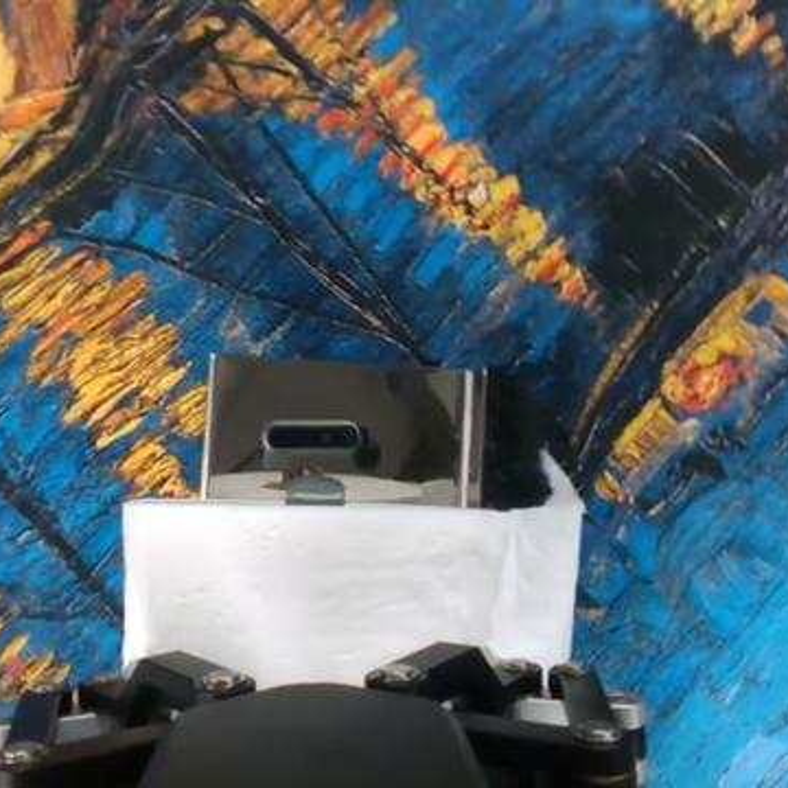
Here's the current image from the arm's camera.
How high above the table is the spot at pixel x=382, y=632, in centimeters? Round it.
around 14 centimetres
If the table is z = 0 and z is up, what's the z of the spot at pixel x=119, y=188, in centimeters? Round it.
around 0 centimetres
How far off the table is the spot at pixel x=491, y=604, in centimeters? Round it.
around 14 centimetres
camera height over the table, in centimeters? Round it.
around 38 centimetres
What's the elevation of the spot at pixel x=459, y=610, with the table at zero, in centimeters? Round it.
around 14 centimetres
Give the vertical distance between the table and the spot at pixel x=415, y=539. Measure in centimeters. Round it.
around 14 centimetres
